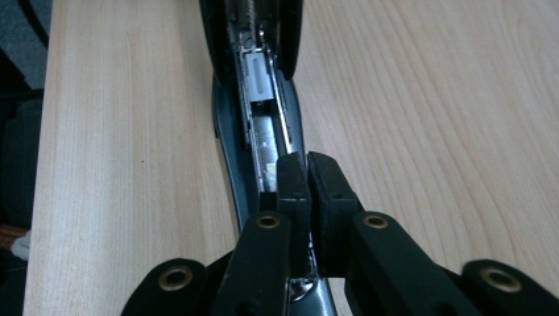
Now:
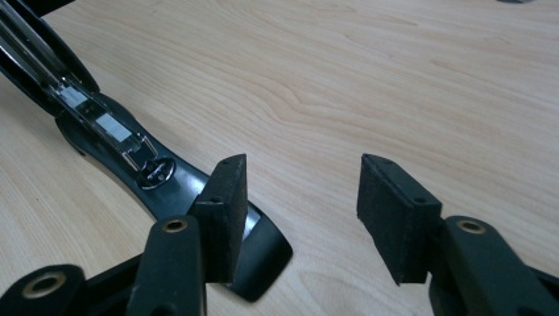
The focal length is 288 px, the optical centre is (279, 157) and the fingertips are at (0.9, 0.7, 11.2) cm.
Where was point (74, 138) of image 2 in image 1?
[222, 113]
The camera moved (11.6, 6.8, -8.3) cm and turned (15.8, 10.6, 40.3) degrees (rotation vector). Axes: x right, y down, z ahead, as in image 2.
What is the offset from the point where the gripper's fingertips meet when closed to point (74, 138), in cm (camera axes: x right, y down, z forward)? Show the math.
In image 1: (222, 113)
Lens distortion: small
With the camera's turn undone = (222, 113) rotated by (-15.8, -10.6, -40.3) degrees = (178, 257)
Disparity in y = 257 - 138 = 119 px
Pixels from centre = 257 - 157 = 100 px
Depth = (focal length * move down - pixels from centre * move ahead) / disparity = (288 * 6.8 - 100 * (-8.3)) / 119 = (1958.4 - (-830)) / 119 = 2788.4 / 119 = 23.4 cm
Right of the camera ~ -16.8 cm
Down from the camera ~ -1.5 cm
Offset = (right, down, depth) - fingertips = (-16.8, -1.5, 23.4) - (0.9, 0.7, 11.2) = (-17.7, -2.2, 12.2) cm
Is that point where the fingertips would close? no
